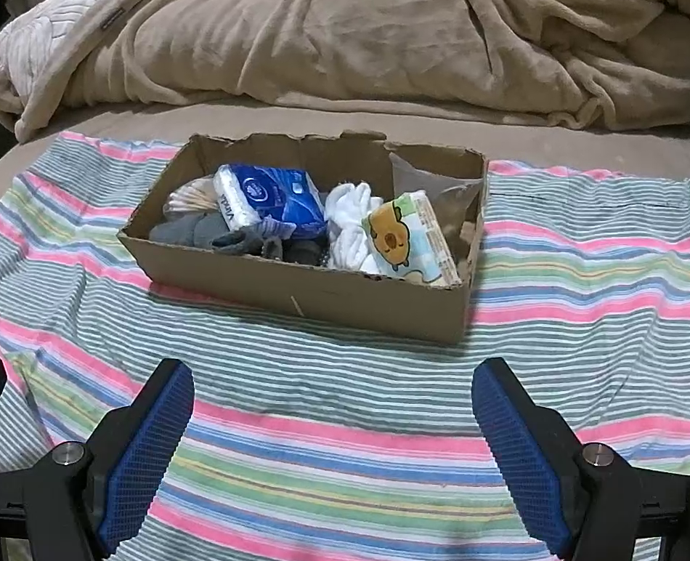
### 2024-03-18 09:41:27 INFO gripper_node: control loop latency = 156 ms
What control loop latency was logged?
The logged control loop latency was 156 ms.

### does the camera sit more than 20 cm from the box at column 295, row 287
Yes.

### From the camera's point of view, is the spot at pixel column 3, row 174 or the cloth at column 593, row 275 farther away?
spot at pixel column 3, row 174

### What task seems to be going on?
Packing or unpacking a box

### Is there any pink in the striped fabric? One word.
Yes

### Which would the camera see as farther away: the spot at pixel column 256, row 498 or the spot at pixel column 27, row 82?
spot at pixel column 27, row 82

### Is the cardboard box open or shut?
Open at the top

